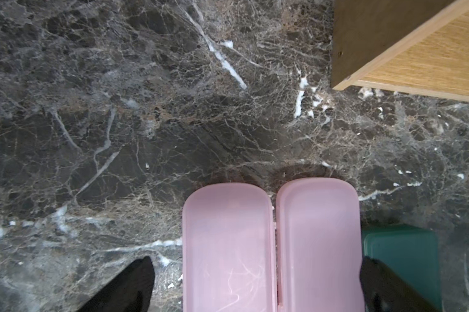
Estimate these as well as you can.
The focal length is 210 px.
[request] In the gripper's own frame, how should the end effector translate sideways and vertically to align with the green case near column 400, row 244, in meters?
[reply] 0.121 m right; 0.061 m down
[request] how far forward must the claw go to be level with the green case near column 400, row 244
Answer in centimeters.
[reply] about 6.5 cm
